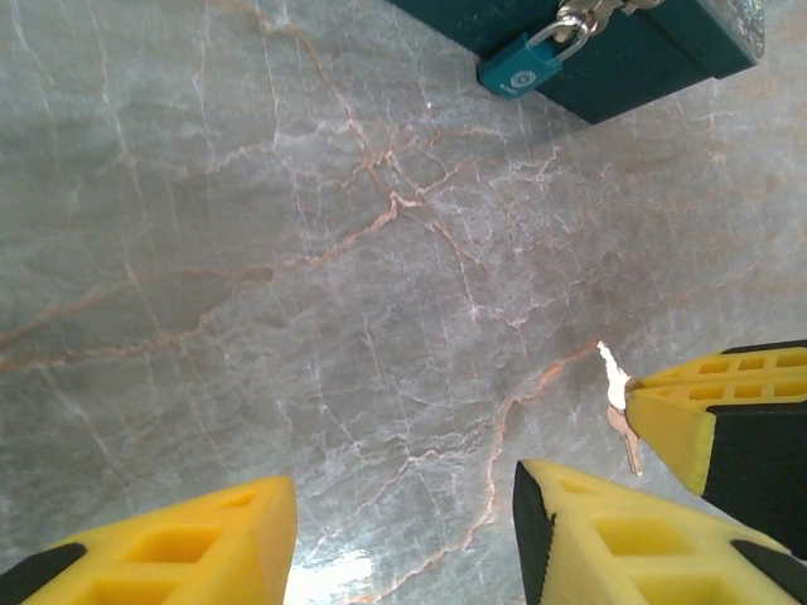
Prompt: how much further does the gripper need to advance to be level with the dark teal box at 631,56
I need it in mm. Just the number.
Response: 159

Prompt: What's the forward offset of the padlock at 530,66 from the fingertips along the tool axis, in mm? Just the number.
Response: 149

Prompt: side-to-side offset of the dark teal box at 631,56 from fingertips
I need it in mm. Just the number. Use signs: + is right.
Response: 93

Prompt: Which vertical way does the arm shift, in its camera's picture, to aim straight at the padlock at 530,66?
Response: up

